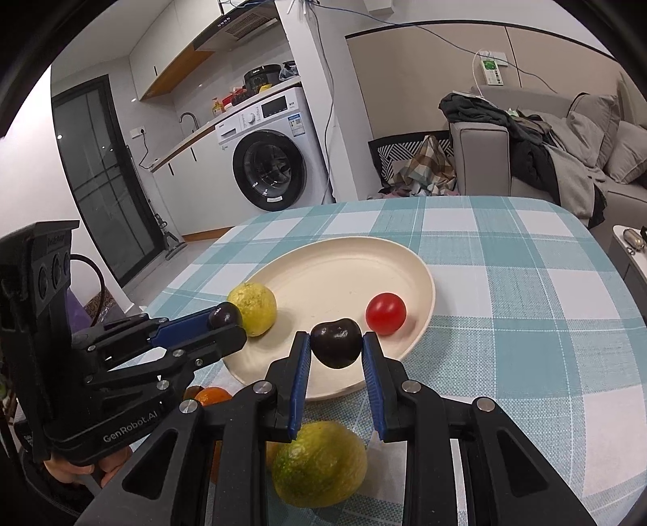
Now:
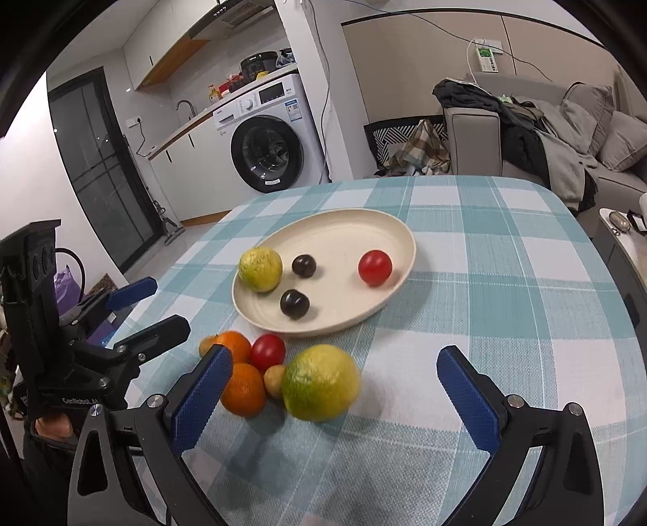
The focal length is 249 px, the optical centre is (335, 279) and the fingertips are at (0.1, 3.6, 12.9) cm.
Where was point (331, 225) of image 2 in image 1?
[335, 256]
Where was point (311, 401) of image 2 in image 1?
[305, 494]
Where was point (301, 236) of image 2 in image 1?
[300, 268]
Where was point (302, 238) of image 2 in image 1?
[301, 270]
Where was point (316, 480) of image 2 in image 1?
out of view
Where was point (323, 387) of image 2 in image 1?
[320, 481]
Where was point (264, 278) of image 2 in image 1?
[253, 322]
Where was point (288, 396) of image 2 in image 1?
[278, 485]
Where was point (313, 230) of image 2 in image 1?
[314, 261]
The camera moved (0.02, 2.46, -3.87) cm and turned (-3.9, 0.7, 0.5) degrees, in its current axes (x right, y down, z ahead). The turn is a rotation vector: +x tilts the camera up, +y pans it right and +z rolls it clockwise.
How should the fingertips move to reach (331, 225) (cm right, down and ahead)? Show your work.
Same point in image 1: (335, 256)
Lens distortion: small
Without the rotation = (335, 256) rotated by (3.9, -0.7, -0.5) degrees = (332, 239)
Disparity in y = 239 - 225 = 14 px
Pixels from centre = 239 - 279 = -40 px
Depth = (focal length * move down - pixels from centre * move ahead) / disparity = (249 * 2.46 - (-40) * (-3.87)) / 14 = (612.54 - 154.8) / 14 = 457.74 / 14 = 32.7 cm
Right of the camera = (x - centre x) * depth / focal length = (331 - 335) * 32.7 / 249 = -0.5 cm
Down from the camera = (y - centre y) * depth / focal length = (225 - 279) * 32.7 / 249 = -7.1 cm
Offset = (right, down, depth) - fingertips = (-0.5, -7.1, 32.7) - (0.1, 3.6, 12.9) = (-0.6, -10.7, 19.8) cm
Between the fingers? no
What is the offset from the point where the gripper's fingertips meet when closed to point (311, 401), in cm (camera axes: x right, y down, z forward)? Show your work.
Same point in image 1: (305, 494)
Lens distortion: too large to triangulate
Estimated depth ≈ 12.5 cm
Right of the camera ≈ -1.3 cm
Down from the camera ≈ 6.7 cm
Offset = (right, down, depth) - fingertips = (-1.3, 6.7, 12.5) - (0.1, 3.6, 12.9) = (-1.4, 3.1, -0.4) cm
Between the fingers? no
